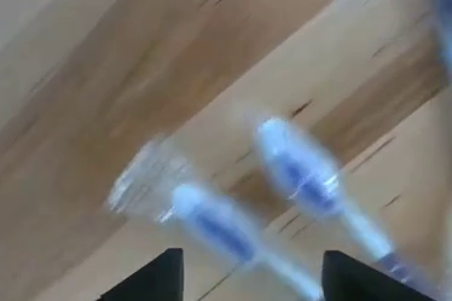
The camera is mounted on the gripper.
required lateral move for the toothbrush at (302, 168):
right
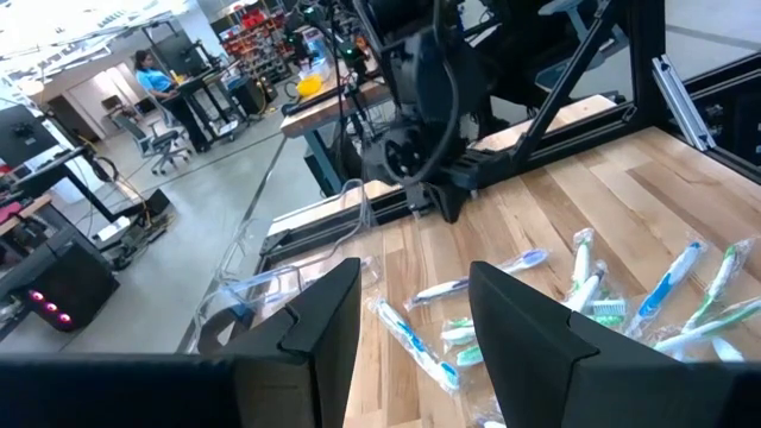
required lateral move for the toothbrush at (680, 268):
right
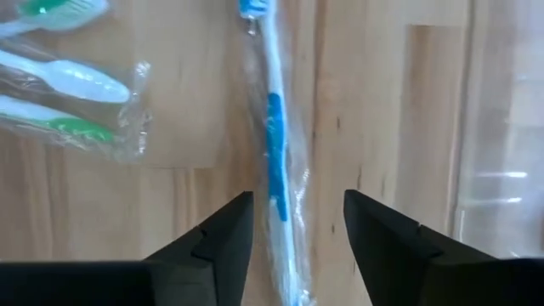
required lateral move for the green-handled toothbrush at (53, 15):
left
